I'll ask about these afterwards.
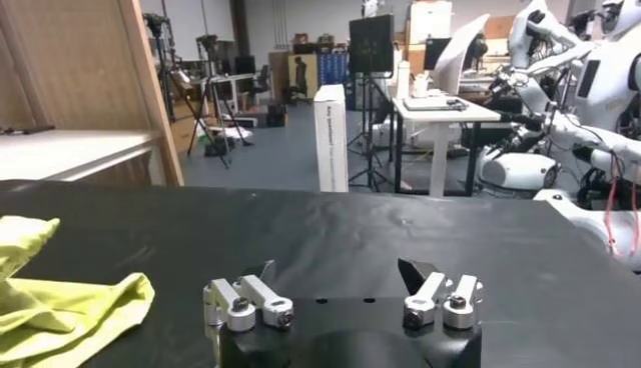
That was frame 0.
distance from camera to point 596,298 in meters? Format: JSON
{"result_m": 0.34}
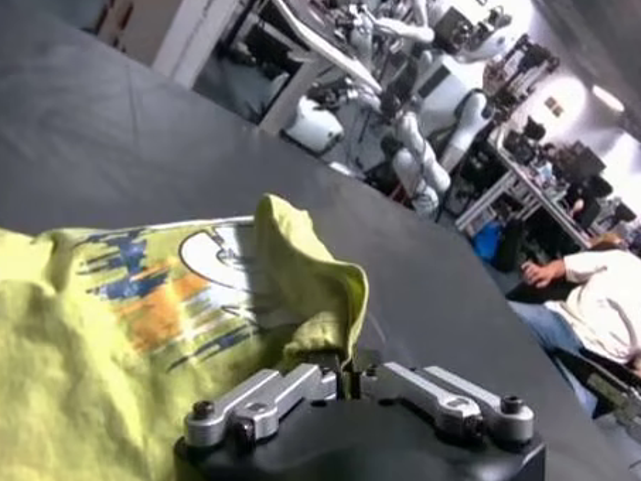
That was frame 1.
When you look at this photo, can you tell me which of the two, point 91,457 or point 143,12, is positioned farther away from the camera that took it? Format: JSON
{"result": "point 143,12"}
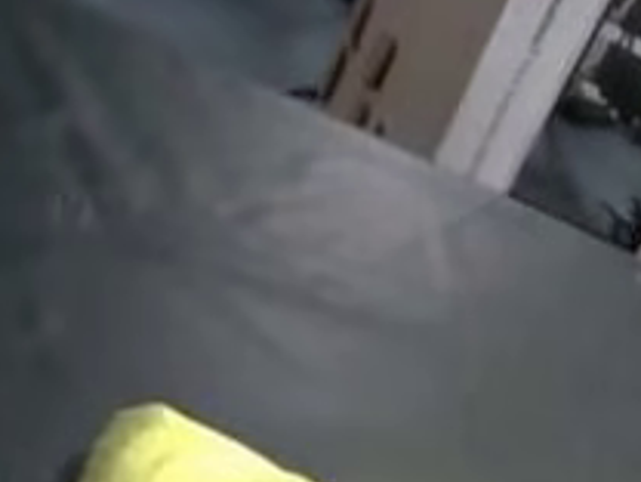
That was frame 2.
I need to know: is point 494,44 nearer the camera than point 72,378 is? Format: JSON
{"result": false}
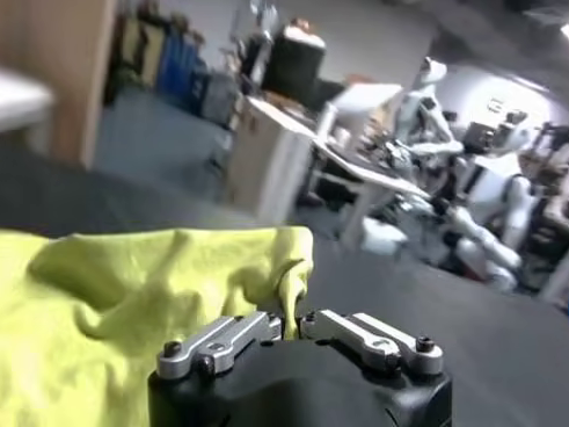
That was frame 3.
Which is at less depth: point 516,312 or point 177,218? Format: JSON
{"result": "point 177,218"}
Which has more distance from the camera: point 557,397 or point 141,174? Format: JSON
{"result": "point 141,174"}
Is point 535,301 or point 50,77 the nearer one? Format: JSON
{"result": "point 535,301"}
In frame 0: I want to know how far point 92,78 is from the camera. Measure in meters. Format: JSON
{"result_m": 1.52}
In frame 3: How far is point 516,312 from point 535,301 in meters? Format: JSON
{"result_m": 0.16}
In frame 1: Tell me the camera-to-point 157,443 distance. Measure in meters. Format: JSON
{"result_m": 0.23}
